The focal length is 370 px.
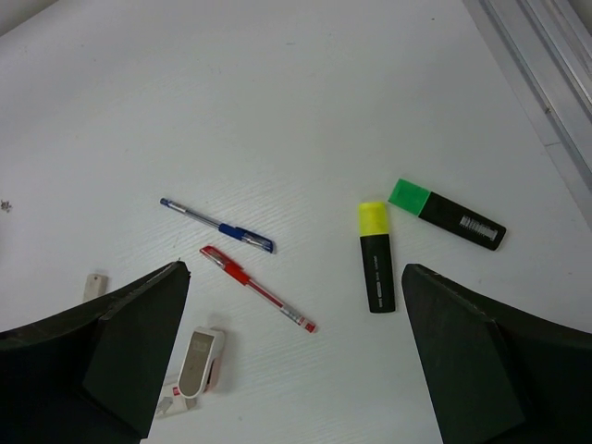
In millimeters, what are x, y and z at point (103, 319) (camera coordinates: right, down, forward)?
(-46, 24, 87)

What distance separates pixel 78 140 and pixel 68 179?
5.3 centimetres

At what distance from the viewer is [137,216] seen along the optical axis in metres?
0.43

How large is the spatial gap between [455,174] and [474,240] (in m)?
0.07

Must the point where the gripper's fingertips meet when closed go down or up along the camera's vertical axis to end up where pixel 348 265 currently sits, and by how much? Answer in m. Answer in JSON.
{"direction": "down", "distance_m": 0.023}

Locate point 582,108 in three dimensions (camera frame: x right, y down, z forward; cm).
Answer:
(27.1, -10.4, 33.7)

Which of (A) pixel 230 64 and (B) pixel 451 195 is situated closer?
(B) pixel 451 195

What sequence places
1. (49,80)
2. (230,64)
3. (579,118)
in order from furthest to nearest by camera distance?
1. (49,80)
2. (230,64)
3. (579,118)

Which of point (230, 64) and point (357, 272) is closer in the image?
point (357, 272)

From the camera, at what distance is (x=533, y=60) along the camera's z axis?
350mm

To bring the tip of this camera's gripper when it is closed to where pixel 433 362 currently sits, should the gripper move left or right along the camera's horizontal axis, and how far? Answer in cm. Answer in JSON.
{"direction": "right", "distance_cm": 4.5}

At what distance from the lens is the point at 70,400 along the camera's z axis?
0.243ft

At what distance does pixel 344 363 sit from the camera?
1.140 feet

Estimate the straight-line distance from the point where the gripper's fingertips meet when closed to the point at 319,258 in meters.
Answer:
0.22

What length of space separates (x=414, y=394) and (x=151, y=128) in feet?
1.34

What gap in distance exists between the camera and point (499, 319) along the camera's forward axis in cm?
8.5

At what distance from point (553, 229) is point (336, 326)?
21.3cm

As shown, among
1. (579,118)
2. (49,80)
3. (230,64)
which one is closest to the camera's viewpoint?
(579,118)

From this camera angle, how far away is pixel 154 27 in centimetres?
46.3

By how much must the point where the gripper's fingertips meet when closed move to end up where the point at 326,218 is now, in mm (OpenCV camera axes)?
(35, -22, 222)

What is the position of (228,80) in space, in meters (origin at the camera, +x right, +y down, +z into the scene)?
(-0.076, -0.164, 0.424)

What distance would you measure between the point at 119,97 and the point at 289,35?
9.02 inches

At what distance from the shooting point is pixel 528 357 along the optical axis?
0.07 metres

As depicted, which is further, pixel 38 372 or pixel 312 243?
pixel 312 243

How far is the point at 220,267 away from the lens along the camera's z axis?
389mm

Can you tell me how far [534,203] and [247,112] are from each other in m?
0.30

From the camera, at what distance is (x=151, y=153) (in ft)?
1.44
